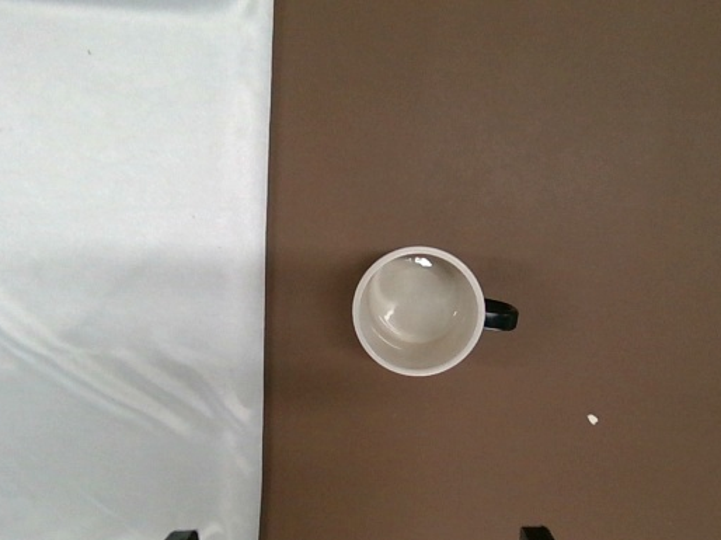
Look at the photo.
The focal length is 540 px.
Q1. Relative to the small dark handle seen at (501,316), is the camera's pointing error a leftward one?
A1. yes

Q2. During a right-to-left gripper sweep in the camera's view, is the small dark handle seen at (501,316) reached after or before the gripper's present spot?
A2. before

